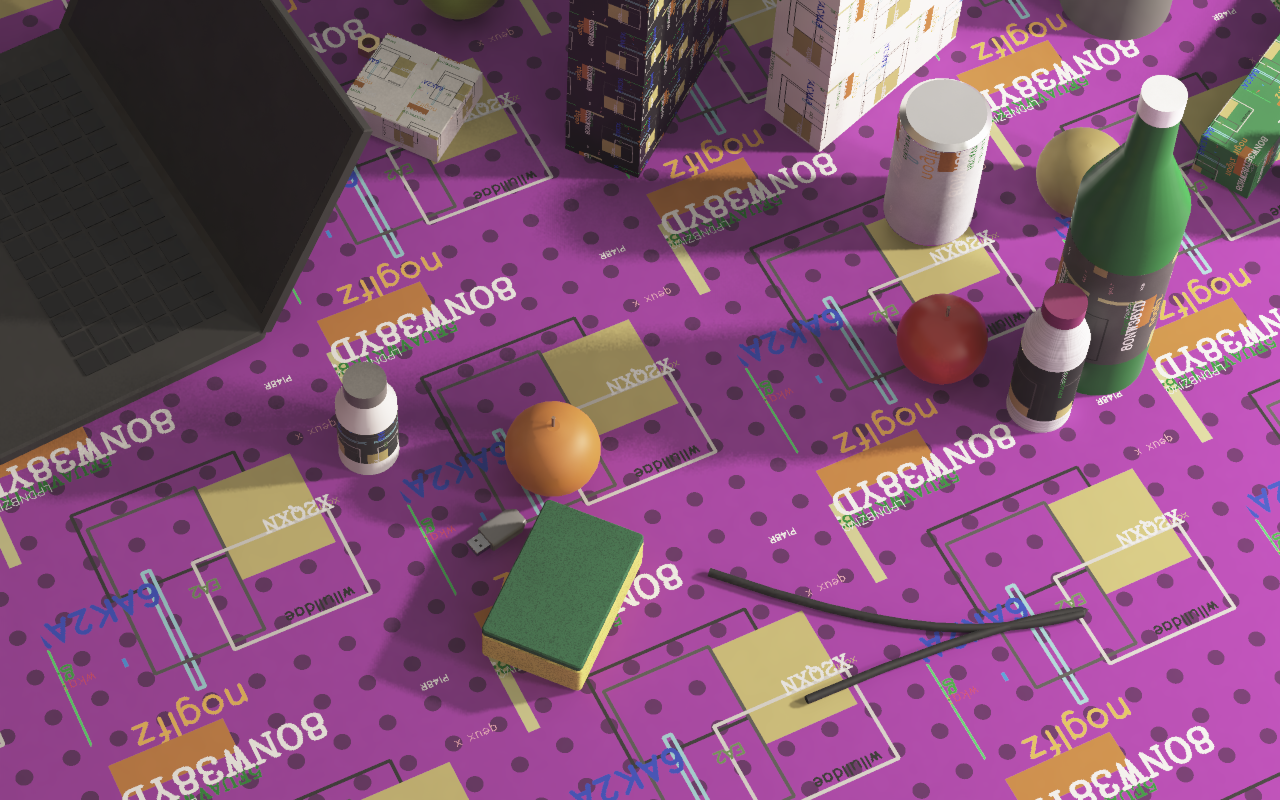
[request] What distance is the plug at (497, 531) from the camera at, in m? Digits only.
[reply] 2.22
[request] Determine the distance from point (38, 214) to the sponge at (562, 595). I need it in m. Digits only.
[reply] 0.50
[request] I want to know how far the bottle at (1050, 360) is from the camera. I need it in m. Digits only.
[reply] 2.21
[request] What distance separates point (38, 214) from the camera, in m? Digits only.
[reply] 2.34
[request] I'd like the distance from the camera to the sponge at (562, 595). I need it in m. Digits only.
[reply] 2.17
